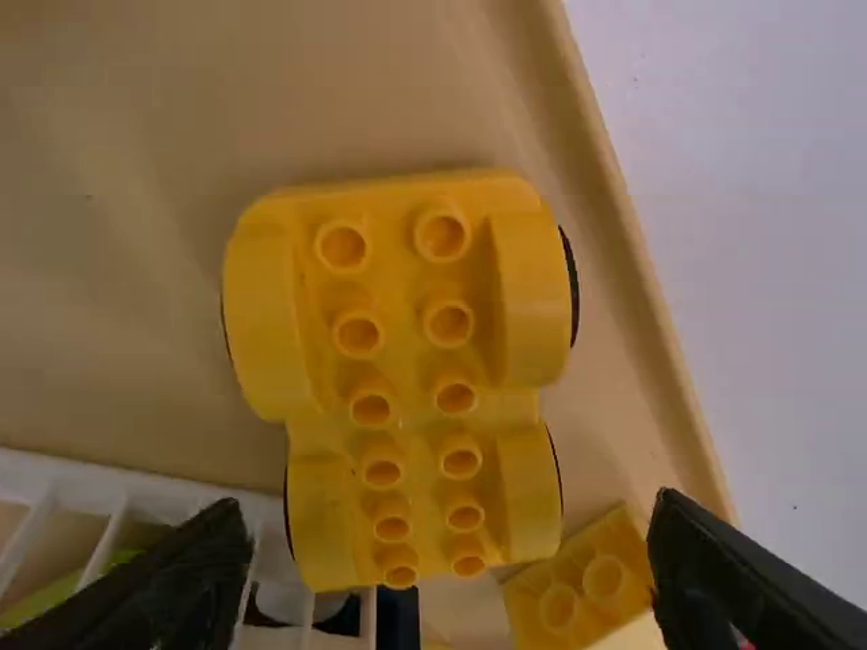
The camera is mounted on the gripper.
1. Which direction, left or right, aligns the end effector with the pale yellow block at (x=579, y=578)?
right
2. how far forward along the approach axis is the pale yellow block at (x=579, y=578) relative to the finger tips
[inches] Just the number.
1.2
